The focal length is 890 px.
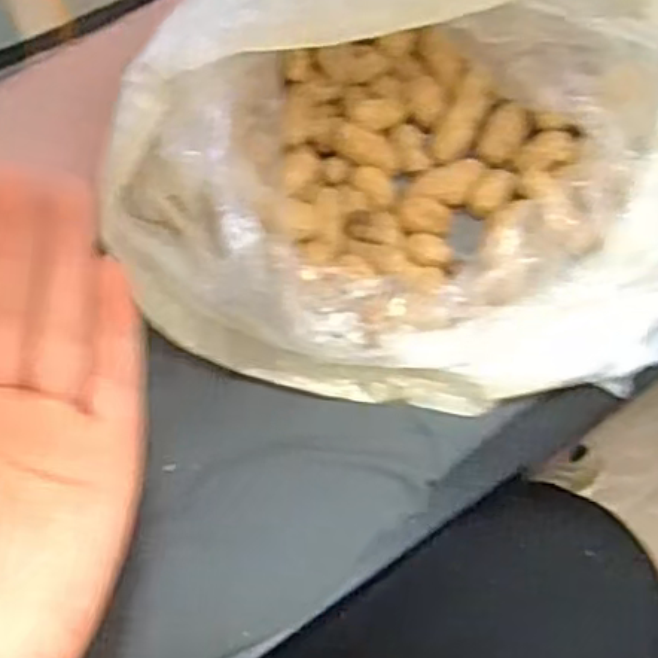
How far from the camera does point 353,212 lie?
16.67 inches

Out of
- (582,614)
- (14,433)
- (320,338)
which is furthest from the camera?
(582,614)

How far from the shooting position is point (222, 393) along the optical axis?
1.283 feet

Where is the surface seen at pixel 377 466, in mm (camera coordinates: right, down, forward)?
(20, 61, 386)

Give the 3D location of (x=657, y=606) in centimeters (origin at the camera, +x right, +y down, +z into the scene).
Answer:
(14.7, 12.7, 40.6)

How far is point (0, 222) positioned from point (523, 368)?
0.801 ft

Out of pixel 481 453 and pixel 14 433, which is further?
pixel 481 453

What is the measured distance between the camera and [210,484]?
383mm

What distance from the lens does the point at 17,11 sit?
423mm

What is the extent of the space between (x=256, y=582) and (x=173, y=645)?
4.3 cm

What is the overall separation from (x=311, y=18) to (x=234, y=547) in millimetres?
225

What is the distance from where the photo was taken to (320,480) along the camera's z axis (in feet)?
1.268

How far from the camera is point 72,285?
0.232m

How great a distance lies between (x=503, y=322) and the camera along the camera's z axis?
1.254ft

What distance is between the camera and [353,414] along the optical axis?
39.2cm

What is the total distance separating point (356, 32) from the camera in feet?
1.257

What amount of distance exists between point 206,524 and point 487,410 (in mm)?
133

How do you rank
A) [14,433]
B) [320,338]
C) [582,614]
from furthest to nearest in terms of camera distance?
[582,614] → [320,338] → [14,433]

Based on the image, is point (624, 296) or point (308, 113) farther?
point (308, 113)

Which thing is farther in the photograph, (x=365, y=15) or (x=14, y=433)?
(x=365, y=15)

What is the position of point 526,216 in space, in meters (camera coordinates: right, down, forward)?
(0.088, -0.050, 0.418)

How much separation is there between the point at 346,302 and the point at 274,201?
2.10 inches

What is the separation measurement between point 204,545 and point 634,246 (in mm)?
226
